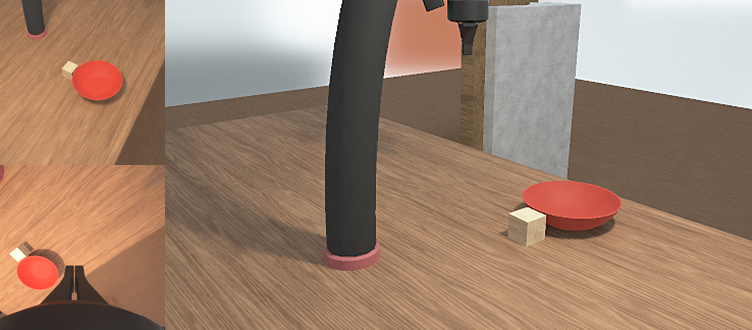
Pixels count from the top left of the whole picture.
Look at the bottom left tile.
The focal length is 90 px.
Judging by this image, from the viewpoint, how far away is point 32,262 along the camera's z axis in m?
0.388

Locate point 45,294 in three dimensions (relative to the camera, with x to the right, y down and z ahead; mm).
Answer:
(-211, 265, 472)

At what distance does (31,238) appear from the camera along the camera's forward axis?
0.357 meters

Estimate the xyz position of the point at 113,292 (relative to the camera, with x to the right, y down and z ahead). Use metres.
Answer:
(0.478, 0.718, 1.438)

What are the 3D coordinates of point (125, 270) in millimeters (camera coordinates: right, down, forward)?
(602, 337, 1312)

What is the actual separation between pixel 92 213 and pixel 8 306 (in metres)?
0.696

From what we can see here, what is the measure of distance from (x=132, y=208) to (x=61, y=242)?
1.062 ft

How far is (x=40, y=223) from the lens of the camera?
34.1cm

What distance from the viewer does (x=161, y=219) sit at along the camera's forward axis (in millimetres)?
399

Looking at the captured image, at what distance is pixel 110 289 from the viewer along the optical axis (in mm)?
1413

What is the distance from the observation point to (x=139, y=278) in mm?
1392

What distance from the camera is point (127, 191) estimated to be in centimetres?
34.3

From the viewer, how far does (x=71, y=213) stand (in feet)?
1.128

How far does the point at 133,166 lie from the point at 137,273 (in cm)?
137.9

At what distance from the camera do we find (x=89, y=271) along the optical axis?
451 millimetres

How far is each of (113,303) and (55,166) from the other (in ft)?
5.444

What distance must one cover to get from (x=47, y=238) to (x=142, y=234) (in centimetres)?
42.4
